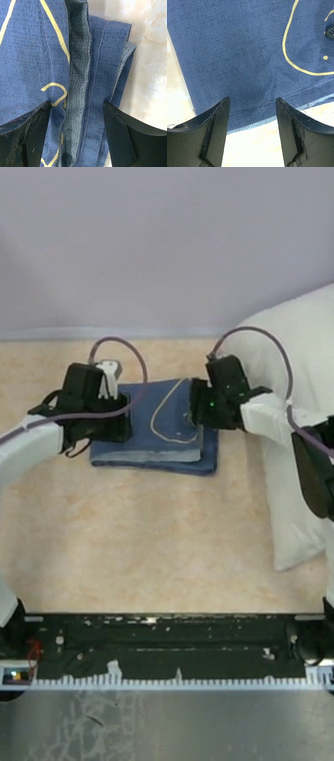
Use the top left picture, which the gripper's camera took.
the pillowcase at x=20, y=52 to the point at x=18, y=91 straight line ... 4 centimetres.
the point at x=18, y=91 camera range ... 15 centimetres.
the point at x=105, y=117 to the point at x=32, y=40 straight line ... 10 centimetres.
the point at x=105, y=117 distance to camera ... 13 centimetres.
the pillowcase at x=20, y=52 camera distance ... 13 centimetres.
